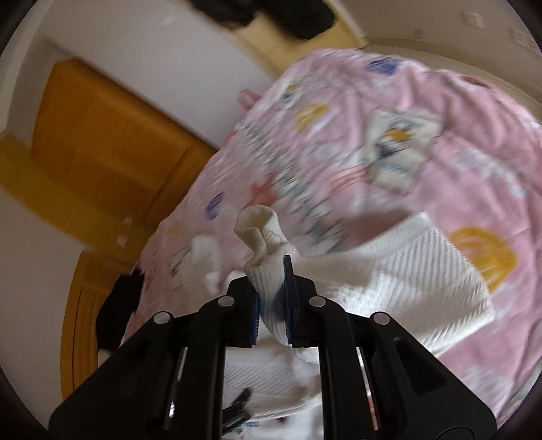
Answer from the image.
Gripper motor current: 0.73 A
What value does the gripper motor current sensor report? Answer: The gripper motor current is 0.73 A.
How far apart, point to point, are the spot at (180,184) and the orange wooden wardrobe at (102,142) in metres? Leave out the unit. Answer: 0.838
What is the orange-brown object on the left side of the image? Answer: A piece of wooden furniture
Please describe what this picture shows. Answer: A black gripper is positioned over a crumpled white cloth lying on a pink patterned sheet, with an orange-brown wooden piece of furniture to the left.
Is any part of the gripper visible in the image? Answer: Yes, part of the gripper is visible.
